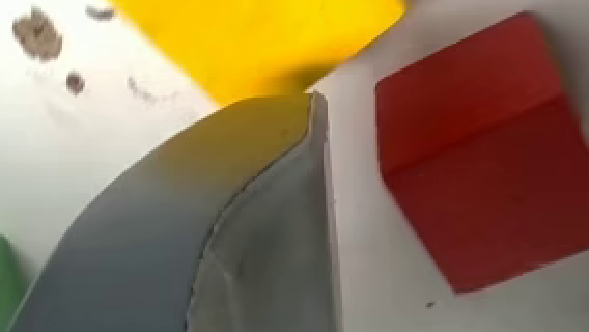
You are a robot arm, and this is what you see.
[request] Find the depth of the red cube. I need it in centimeters. A rough figure will do.
[reply] 16
[request] narrower than 2 cm, the red cube? Answer yes or no.
[reply] No.
